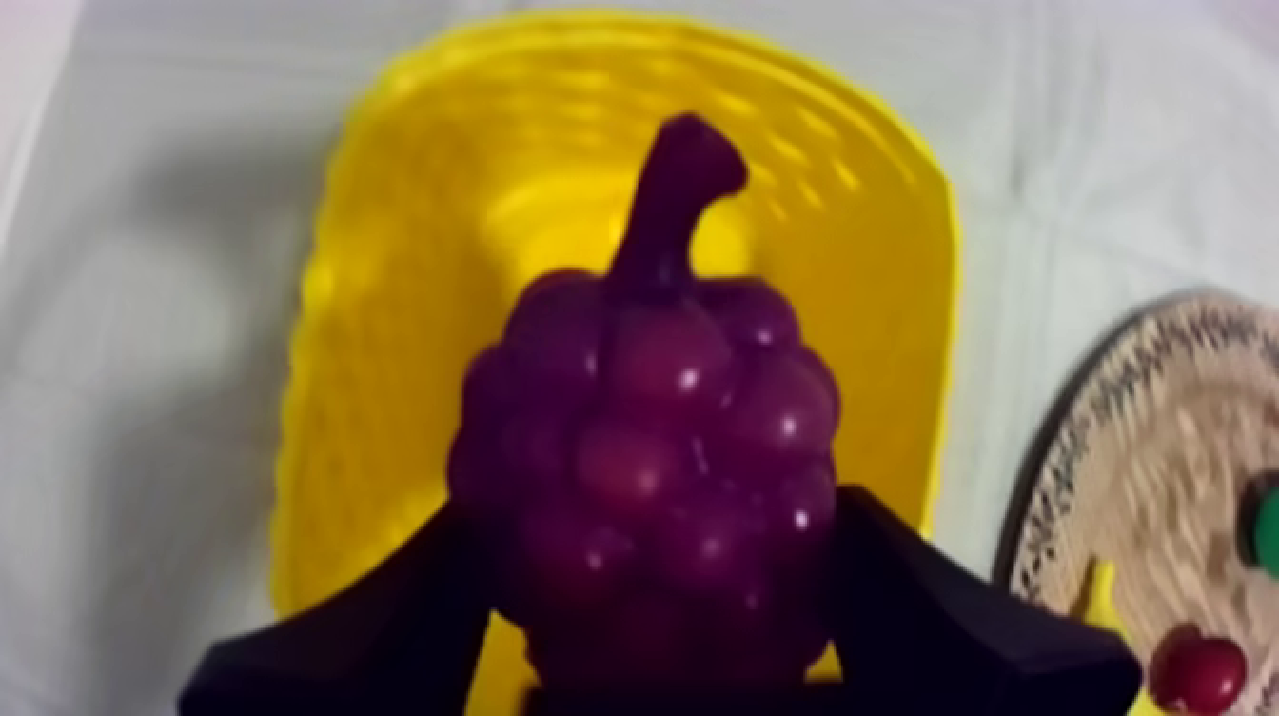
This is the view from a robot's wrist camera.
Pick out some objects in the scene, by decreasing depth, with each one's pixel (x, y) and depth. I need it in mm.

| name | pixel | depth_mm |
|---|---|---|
| round patterned plate | [1148, 463] | 333 |
| yellow toy banana | [1099, 612] | 309 |
| red toy cherry | [1194, 673] | 303 |
| yellow plastic basket | [486, 159] | 279 |

